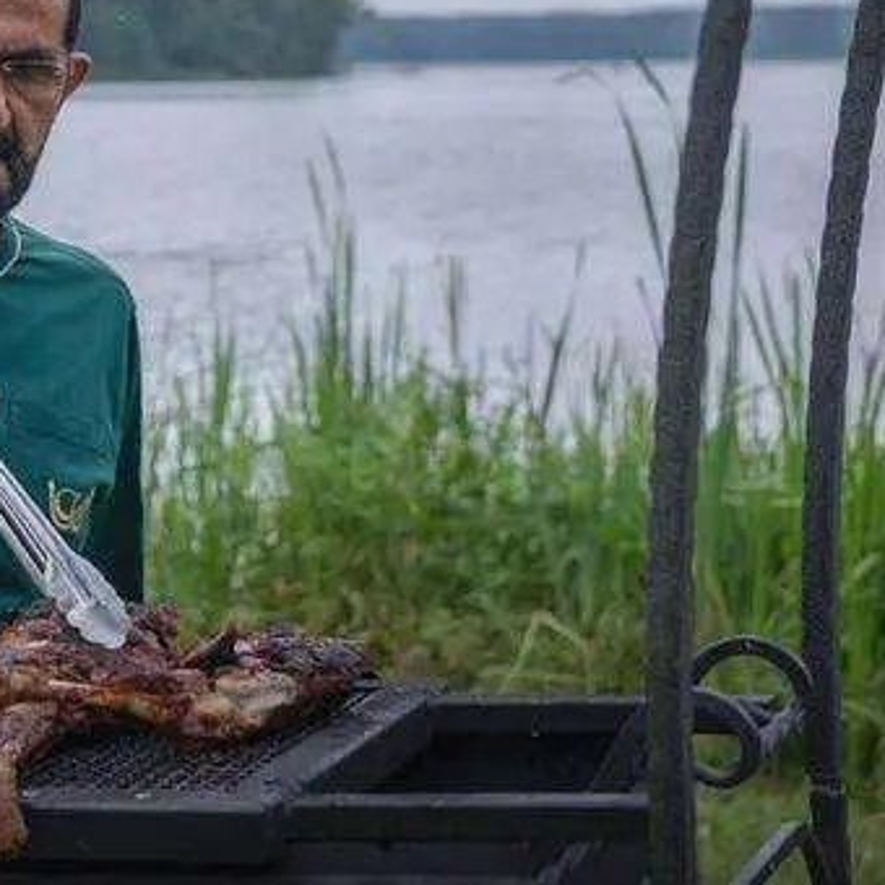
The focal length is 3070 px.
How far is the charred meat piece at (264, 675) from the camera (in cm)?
265.4
